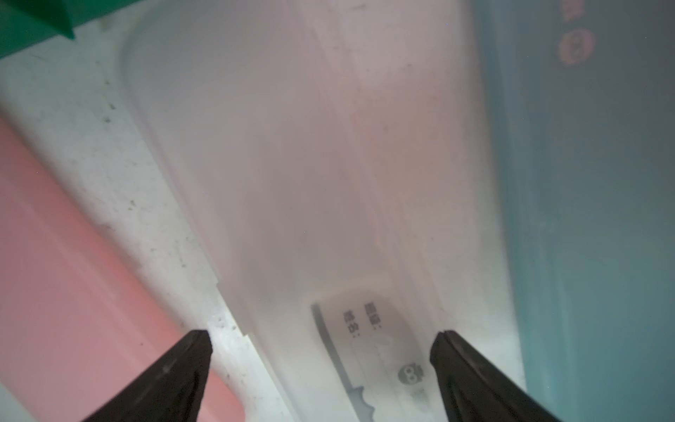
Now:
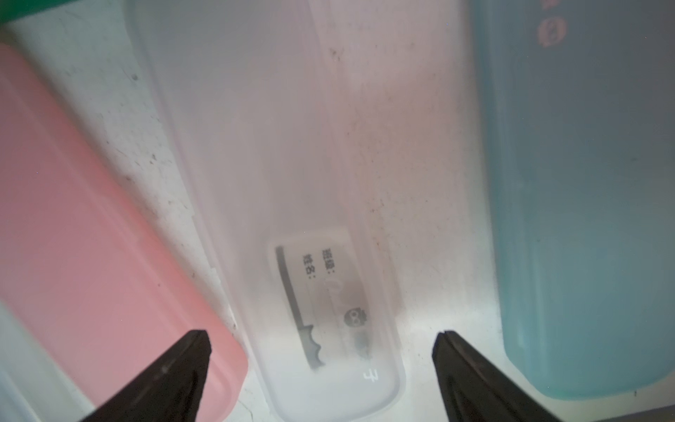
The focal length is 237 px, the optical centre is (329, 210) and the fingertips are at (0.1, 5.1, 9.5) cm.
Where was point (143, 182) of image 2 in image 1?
[123, 229]
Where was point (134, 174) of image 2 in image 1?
[113, 222]
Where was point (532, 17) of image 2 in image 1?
[552, 31]
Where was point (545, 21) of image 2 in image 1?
[568, 35]
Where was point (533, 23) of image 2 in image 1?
[554, 37]
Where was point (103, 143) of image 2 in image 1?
[79, 191]
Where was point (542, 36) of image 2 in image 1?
[564, 53]
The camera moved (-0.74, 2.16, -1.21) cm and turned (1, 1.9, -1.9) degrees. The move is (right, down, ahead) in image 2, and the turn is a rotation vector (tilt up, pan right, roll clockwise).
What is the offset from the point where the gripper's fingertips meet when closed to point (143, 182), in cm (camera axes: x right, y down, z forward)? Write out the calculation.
In image 1: (123, 229)
Lens distortion: small
Corrected for the turn = (123, 229) rotated by (-1, -1.9, 1.9) degrees = (108, 227)
Disparity in y = 227 - 182 = 45 px
Pixels from centre = 227 - 210 = 17 px
Depth = (focal length * move down - pixels from centre * move ahead) / disparity = (237 * 2.16 - 17 * (-1.21)) / 45 = (511.92 - (-20.57)) / 45 = 532.49 / 45 = 11.8 cm
Right of the camera = (x - centre x) * depth / focal length = (143 - 329) * 11.8 / 237 = -9.3 cm
Down from the camera = (y - centre y) * depth / focal length = (182 - 210) * 11.8 / 237 = -1.4 cm
Offset = (right, down, depth) - fingertips = (-9.3, -1.4, 11.8) - (0.1, 5.1, 9.5) = (-9.4, -6.5, 2.3) cm
Between the fingers? no
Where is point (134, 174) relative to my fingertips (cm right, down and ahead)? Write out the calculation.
In image 1: (113, 222)
Lens distortion: small, but non-square pixels can throw off triangulation
Estimated depth: about 12.5 cm
Right of the camera = (x - centre x) * depth / focal length = (134 - 329) * 12.5 / 237 = -10.3 cm
Down from the camera = (y - centre y) * depth / focal length = (174 - 210) * 12.5 / 237 = -1.9 cm
Offset = (right, down, depth) - fingertips = (-10.3, -1.9, 12.5) - (0.1, 5.1, 9.5) = (-10.4, -7.0, 3.0) cm
Between the fingers? no
